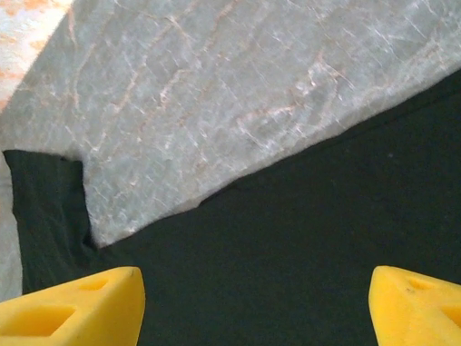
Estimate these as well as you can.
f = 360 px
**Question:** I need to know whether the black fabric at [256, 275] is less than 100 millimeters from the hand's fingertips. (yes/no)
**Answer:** no

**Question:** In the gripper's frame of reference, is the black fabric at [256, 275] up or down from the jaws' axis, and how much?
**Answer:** down 129 millimeters

